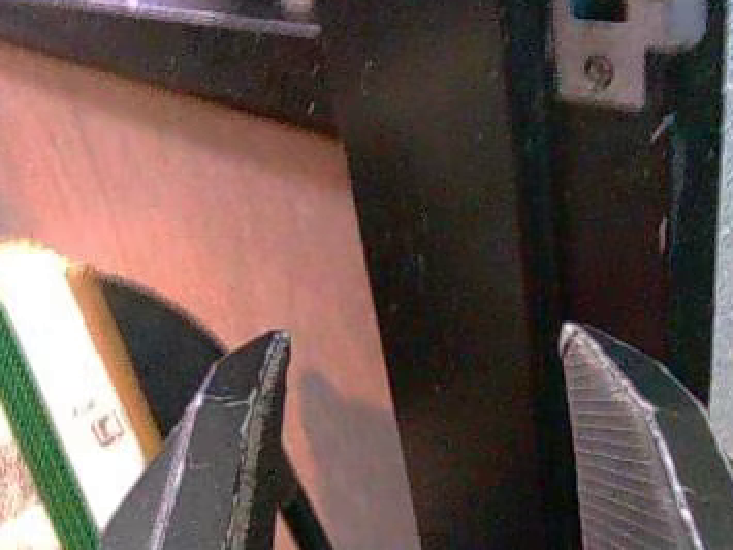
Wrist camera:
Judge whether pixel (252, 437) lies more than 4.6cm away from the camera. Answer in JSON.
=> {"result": true}
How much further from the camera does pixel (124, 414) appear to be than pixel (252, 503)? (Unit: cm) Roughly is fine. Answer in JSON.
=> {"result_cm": 23}
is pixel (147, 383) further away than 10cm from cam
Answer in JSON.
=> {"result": true}
